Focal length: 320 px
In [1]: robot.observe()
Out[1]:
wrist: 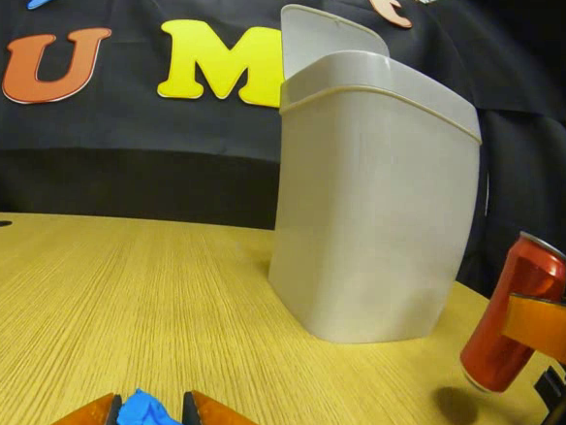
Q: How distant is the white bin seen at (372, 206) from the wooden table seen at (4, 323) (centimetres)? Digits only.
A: 30.2
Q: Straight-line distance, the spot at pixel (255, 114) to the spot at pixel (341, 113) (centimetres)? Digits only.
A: 50.6
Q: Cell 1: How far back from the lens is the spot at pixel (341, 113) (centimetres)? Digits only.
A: 23.6
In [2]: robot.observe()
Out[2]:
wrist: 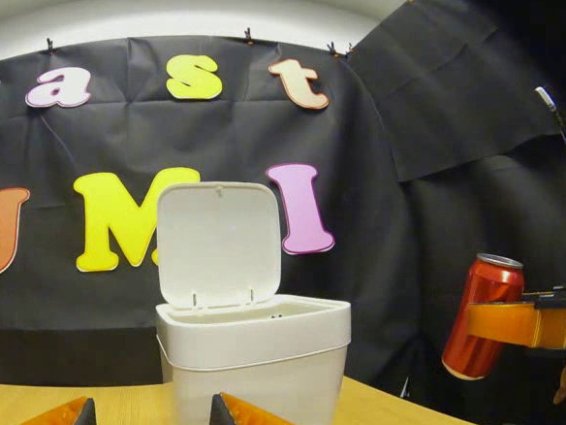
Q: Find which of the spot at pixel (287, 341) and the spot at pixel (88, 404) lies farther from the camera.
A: spot at pixel (287, 341)
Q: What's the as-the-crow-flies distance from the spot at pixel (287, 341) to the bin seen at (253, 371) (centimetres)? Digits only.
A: 3.9
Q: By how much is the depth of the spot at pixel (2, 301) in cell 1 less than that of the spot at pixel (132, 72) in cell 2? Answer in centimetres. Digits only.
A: 69.9
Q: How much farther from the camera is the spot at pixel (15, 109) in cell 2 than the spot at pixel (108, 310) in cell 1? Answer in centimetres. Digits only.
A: 43.7
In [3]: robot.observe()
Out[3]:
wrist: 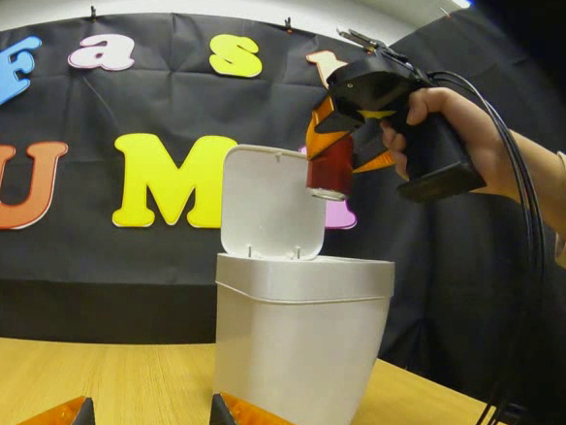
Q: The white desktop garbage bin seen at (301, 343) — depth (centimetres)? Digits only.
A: 26.8
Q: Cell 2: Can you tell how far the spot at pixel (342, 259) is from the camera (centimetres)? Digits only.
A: 87.4
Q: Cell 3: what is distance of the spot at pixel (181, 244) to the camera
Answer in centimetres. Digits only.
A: 71.0
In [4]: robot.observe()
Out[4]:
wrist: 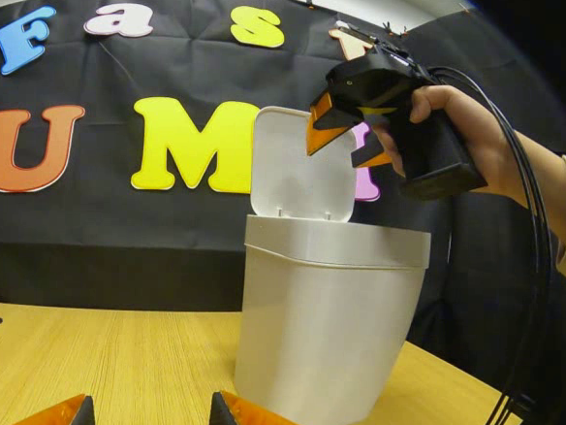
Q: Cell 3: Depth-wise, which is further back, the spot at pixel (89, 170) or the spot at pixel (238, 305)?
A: spot at pixel (89, 170)
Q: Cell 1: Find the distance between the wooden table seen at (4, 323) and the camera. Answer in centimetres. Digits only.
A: 14.3
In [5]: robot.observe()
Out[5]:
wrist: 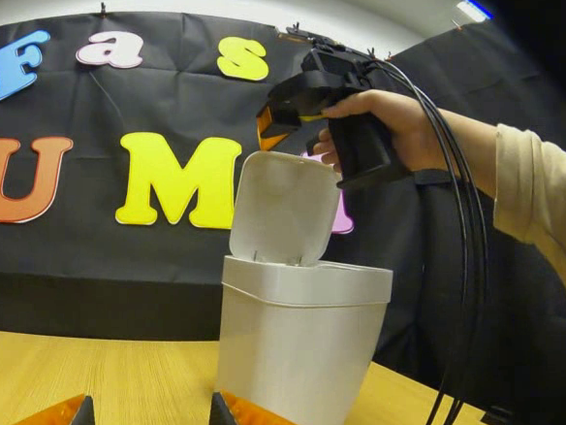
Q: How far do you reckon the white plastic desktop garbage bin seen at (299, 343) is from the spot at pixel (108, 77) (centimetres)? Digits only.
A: 91.0
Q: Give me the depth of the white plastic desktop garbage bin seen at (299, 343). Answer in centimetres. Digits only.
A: 28.6
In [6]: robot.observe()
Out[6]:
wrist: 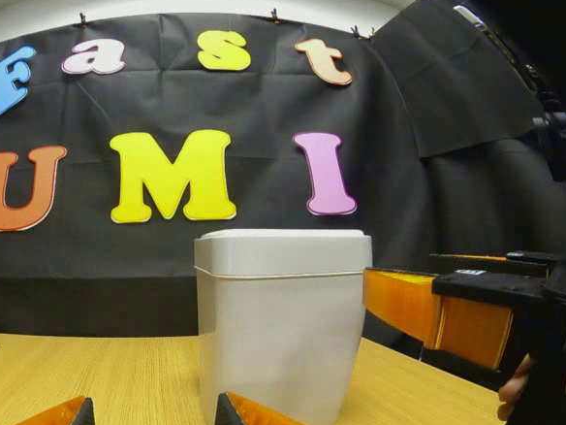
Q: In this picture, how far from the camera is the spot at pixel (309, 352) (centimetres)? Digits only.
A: 28.4
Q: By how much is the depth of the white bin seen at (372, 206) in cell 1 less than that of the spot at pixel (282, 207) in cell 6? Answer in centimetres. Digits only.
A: 60.9
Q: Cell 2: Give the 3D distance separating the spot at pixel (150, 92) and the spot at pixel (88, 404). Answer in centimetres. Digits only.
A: 97.8
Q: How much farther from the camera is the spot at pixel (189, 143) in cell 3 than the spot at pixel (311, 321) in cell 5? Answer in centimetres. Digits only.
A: 50.9
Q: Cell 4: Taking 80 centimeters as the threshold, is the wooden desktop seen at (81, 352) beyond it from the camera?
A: no
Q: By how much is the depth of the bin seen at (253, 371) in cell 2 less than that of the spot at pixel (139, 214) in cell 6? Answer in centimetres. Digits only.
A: 49.1
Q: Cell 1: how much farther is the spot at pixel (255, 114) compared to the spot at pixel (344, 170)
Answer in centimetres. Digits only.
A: 46.0
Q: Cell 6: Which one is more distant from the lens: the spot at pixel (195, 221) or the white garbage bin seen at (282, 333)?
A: spot at pixel (195, 221)
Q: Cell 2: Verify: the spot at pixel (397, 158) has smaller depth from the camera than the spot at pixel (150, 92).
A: no
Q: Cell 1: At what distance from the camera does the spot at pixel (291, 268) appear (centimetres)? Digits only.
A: 31.1
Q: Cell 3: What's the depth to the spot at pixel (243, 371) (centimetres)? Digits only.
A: 28.3
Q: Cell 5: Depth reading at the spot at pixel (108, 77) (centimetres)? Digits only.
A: 74.5
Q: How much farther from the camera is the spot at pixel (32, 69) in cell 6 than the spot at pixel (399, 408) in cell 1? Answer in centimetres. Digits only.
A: 53.1
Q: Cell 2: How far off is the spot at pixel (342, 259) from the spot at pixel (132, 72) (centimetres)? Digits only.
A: 92.4
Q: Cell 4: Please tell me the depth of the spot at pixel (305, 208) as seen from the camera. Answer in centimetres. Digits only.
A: 46.3
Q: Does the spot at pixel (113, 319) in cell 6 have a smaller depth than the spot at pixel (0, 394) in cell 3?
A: no
